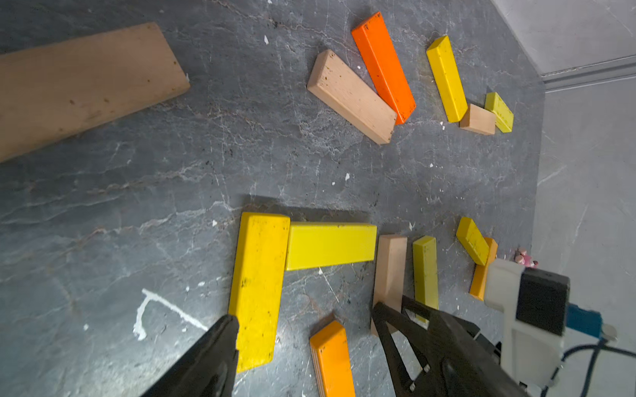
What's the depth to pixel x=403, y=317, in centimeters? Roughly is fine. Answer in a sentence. Pixel x=403, y=317 has a depth from the camera of 22 centimeters.
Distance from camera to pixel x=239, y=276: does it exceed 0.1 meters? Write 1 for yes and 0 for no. 1
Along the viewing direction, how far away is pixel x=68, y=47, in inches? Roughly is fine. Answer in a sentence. From the viewpoint of this photo, pixel x=68, y=47 is 4 inches away.
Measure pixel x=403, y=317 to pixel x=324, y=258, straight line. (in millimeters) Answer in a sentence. distance from pixel x=403, y=317 to pixel x=324, y=258 is roughly 89 millimeters
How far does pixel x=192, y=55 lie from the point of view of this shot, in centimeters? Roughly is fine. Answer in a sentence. Along the camera's viewing axis, pixel x=192, y=55 is 14 centimeters out.
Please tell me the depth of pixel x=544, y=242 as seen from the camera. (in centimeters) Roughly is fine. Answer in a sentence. Pixel x=544, y=242 appears at a camera distance of 62 centimeters.
